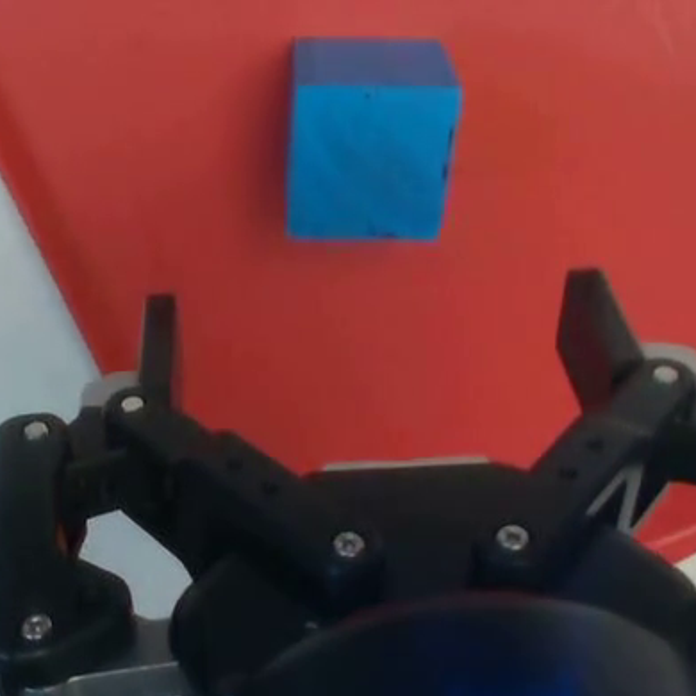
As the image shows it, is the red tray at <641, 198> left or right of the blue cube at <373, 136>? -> Right.
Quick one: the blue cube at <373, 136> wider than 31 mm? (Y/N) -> Y.
